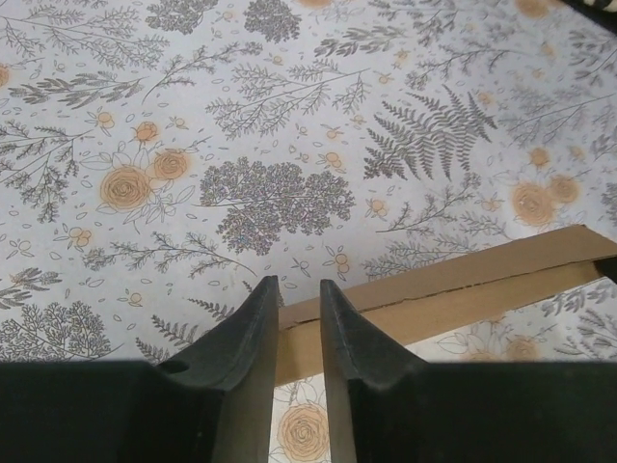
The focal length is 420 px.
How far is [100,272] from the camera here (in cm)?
31.3

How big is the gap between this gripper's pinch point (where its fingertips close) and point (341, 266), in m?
0.196

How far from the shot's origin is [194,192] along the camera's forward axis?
347 millimetres

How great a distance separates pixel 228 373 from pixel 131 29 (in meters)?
0.423

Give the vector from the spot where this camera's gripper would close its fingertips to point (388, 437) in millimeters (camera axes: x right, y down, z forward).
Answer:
(12, 5, -98)

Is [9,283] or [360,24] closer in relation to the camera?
[9,283]

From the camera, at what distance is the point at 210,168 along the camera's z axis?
0.357 meters

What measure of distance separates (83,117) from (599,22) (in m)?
0.580

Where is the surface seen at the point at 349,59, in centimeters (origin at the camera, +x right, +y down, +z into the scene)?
(4.2, -17.5, 42.1)

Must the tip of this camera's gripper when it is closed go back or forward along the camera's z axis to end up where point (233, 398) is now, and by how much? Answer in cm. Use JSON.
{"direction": "back", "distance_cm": 8.9}

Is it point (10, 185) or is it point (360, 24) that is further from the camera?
point (360, 24)

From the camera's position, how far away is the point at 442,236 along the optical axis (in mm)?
366

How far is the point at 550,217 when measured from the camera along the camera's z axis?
0.389 meters

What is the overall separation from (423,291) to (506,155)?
27.1 centimetres

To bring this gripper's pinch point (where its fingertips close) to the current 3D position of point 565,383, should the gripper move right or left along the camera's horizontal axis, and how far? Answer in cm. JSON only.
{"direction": "right", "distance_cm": 2.3}

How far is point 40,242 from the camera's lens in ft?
1.032

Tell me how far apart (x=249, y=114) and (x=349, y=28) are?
154mm

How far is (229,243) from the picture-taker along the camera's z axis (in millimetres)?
336

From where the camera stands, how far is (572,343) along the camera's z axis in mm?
348

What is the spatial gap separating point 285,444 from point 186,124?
0.273m

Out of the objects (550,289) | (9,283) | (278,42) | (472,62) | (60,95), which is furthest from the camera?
(472,62)

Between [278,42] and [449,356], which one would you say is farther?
[278,42]

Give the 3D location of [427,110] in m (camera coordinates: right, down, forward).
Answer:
(0.118, -0.120, 0.412)

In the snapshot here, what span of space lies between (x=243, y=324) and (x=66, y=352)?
0.834ft

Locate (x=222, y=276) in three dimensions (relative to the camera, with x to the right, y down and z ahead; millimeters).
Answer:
(-68, 35, 325)

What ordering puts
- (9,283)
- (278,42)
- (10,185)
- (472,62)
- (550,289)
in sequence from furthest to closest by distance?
1. (472,62)
2. (278,42)
3. (10,185)
4. (9,283)
5. (550,289)

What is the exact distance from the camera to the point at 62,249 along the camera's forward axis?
31.5 centimetres
